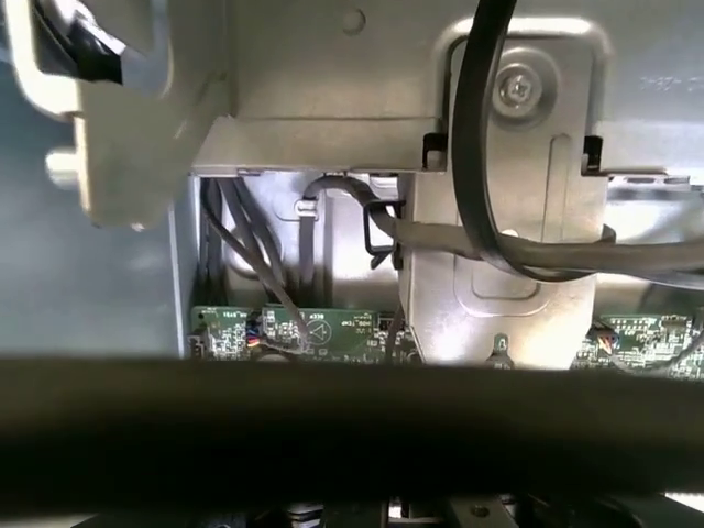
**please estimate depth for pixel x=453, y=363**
Approx. 11.8 cm

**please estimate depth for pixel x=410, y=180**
Approx. 11.3 cm

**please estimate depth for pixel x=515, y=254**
Approx. 9.1 cm

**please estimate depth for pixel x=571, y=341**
Approx. 11.6 cm

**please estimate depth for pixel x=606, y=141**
Approx. 10.7 cm

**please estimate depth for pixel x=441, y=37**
Approx. 10.2 cm

